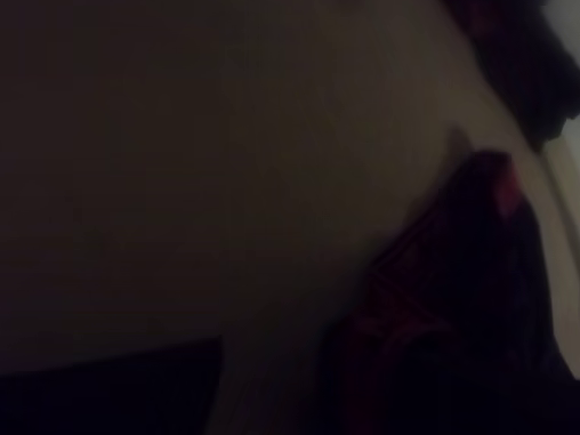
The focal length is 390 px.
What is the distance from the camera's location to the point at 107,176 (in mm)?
131

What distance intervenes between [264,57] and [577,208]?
0.566 meters

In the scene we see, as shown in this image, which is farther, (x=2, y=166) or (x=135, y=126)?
(x=135, y=126)

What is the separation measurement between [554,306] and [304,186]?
0.327 m

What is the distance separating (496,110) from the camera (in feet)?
1.234

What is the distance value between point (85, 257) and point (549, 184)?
0.515m

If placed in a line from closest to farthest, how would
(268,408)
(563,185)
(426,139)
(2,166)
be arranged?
(2,166) → (268,408) → (426,139) → (563,185)

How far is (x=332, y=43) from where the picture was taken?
0.232 metres

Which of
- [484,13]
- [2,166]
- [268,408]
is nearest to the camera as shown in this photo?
[2,166]

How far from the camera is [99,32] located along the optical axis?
14.4 centimetres

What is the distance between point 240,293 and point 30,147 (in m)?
0.097

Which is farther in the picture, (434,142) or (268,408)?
(434,142)

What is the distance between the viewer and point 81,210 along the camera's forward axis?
0.402ft

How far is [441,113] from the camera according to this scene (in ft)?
0.948

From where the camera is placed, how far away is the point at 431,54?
0.318 m

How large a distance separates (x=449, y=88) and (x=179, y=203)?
0.888 ft

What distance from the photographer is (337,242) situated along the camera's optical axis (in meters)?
0.184

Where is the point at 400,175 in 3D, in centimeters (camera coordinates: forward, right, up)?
(22.9, 6.6, 2.6)

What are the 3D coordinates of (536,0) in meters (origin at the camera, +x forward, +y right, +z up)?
(0.367, 0.302, 0.280)

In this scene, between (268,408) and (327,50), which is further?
(327,50)

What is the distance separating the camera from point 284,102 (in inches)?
7.55

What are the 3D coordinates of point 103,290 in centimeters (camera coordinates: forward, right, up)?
(11.9, -6.2, -2.3)

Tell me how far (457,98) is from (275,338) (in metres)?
0.276
